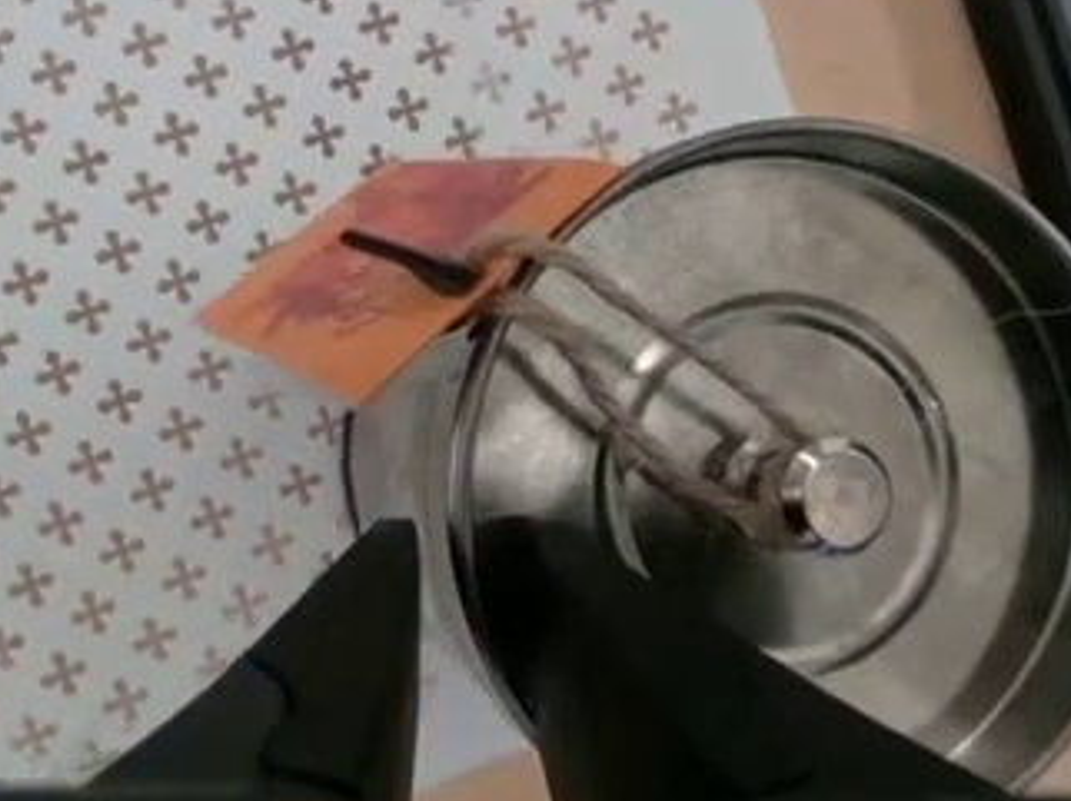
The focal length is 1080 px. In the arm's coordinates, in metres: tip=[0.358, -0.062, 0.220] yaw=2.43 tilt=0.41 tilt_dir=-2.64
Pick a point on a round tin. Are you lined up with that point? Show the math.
Round tin: at (863, 274)
Spot straight below the gripper: (373, 505)
Gap right in the picture: about 0.043 m
Gap up in the picture: about 0.032 m
Picture right, in the arm's axes = (cos(yaw), sin(yaw)) = (cos(2.43), sin(2.43)) = (-0.757, 0.653)
Picture up, in the arm's axes = (-sin(yaw), cos(yaw)) = (-0.653, -0.757)
Move = gap right * picture right + gap up * picture up = 0.043 * (-0.757, 0.653) + 0.032 * (-0.653, -0.757) = (-0.053, 0.004) m
Goal = tip + move = (0.358, -0.062) + (-0.053, 0.004) = (0.305, -0.058) m
Distance to move = sqrt((-0.053)^2 + 0.004^2) = 0.053 m
Lined up (within 0.02 m)? 0.053 >= 0.02, so no
